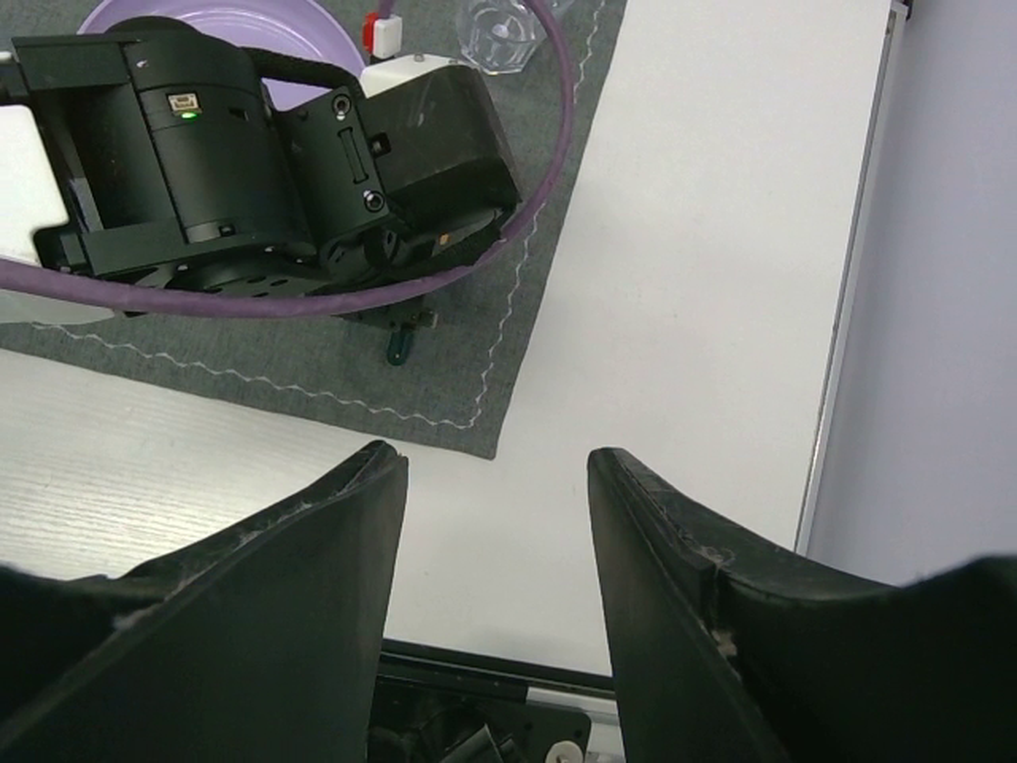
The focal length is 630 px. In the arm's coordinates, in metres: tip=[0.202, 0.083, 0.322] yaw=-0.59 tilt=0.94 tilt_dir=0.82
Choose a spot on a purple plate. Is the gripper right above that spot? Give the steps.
Purple plate: at (294, 27)
Where the gripper would land: (408, 424)
Gap right in the picture ≈ -0.086 m
Gap up in the picture ≈ 0.285 m
Picture right, in the arm's axes = (cos(yaw), sin(yaw)) = (cos(-0.59), sin(-0.59)) = (0.831, -0.556)
Picture up, in the arm's axes = (-sin(yaw), cos(yaw)) = (0.556, 0.831)
Move = gap right * picture right + gap up * picture up = -0.086 * (0.831, -0.556) + 0.285 * (0.556, 0.831) = (0.087, 0.285) m
Target = tip + move = (0.202, 0.083) + (0.087, 0.285) = (0.289, 0.368) m
Length of the move = sqrt(0.087^2 + 0.285^2) = 0.298 m
Lined up (within 0.02 m)? 0.298 >= 0.02, so no
